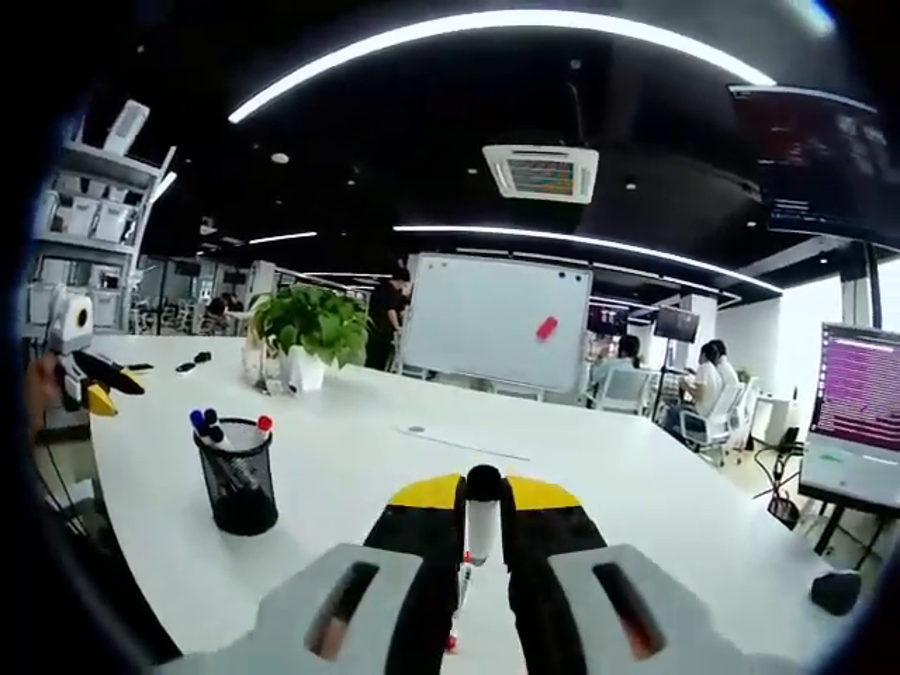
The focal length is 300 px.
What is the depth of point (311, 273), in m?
4.844
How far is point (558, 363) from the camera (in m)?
1.364
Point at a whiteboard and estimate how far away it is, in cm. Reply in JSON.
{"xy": [480, 310], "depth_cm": 146.3}
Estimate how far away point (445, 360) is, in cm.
150.5
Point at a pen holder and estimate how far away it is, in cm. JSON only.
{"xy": [239, 474], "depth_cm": 18.5}
